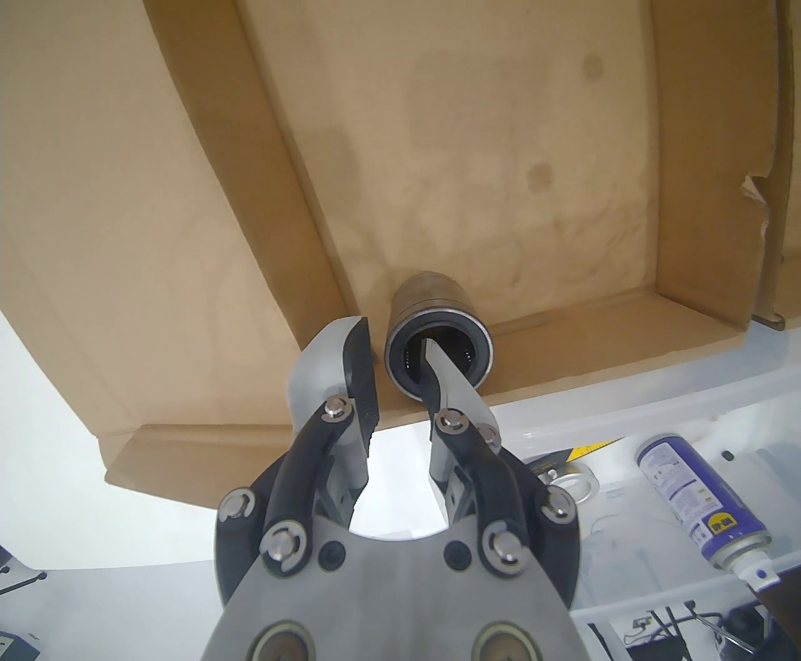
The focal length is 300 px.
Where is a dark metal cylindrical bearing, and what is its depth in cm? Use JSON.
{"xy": [429, 306], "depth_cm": 13.1}
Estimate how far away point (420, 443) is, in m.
0.258
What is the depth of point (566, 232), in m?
0.179
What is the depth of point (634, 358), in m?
0.146
